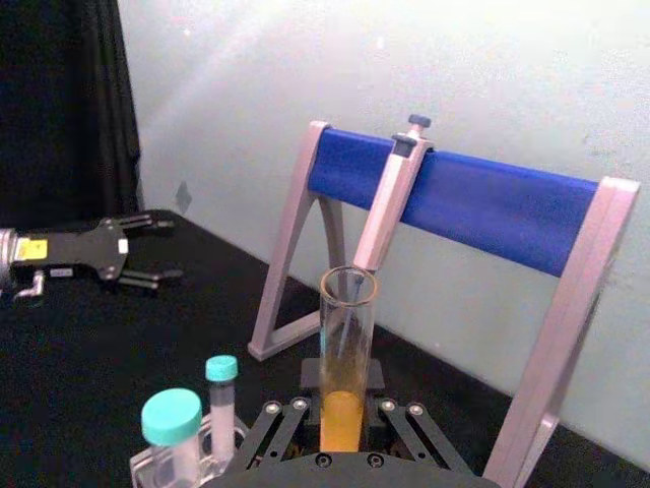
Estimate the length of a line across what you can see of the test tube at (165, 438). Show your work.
Actual span ≈ 3.0 cm
Edges: (144, 438), (197, 438)
Span in pixels = 197 − 144 = 53 px
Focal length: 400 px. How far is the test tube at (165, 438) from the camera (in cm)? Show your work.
Depth = focal length × actual span / span in pixels = 400 × 3.0 / 53 = 22.6 cm
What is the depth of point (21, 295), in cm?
35.8
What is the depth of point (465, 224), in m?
0.318
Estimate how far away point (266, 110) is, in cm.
62.4
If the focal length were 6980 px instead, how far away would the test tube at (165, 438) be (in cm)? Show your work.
Depth = focal length × actual span / span in pixels = 6980 × 3.0 / 53 = 395.1 cm
